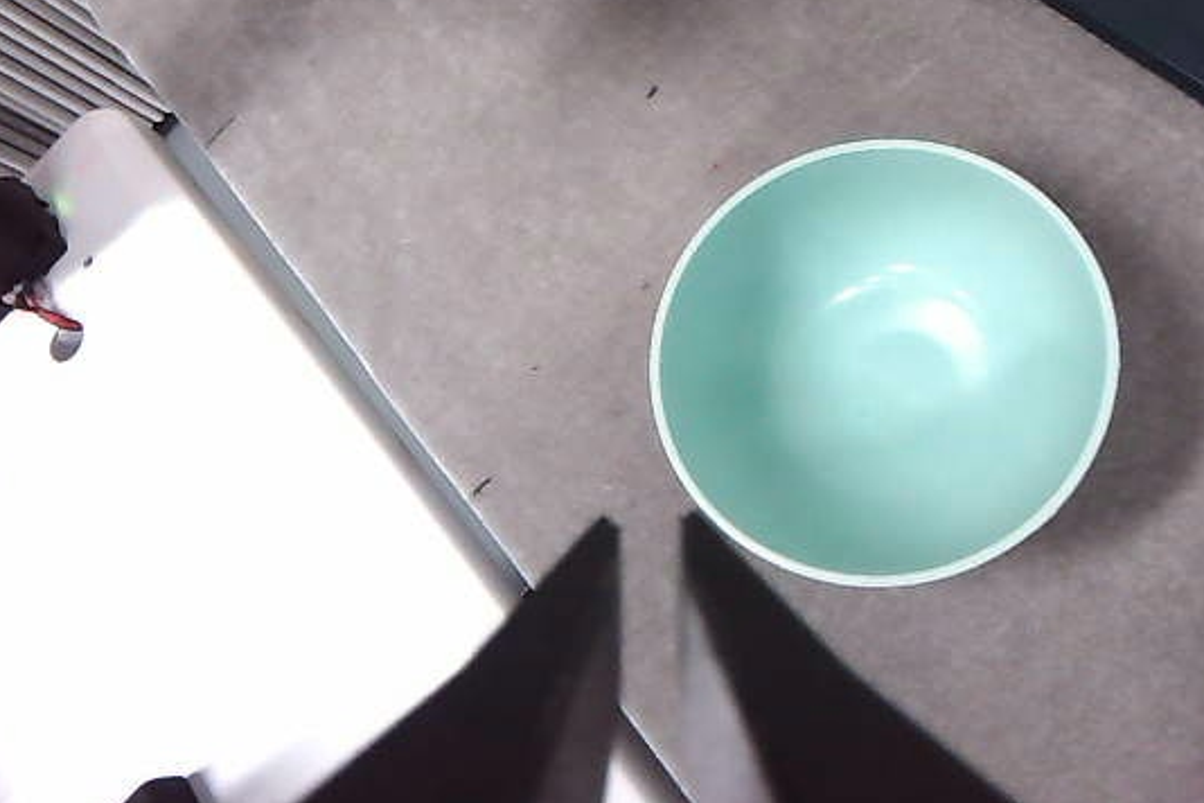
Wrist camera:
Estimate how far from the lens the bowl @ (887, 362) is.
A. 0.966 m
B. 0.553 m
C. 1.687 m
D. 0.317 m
D
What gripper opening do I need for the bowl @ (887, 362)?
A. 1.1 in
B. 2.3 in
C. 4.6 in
C
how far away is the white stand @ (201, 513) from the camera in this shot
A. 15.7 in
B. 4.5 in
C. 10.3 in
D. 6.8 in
A
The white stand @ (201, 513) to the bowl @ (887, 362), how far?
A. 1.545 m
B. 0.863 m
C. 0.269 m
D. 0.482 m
C
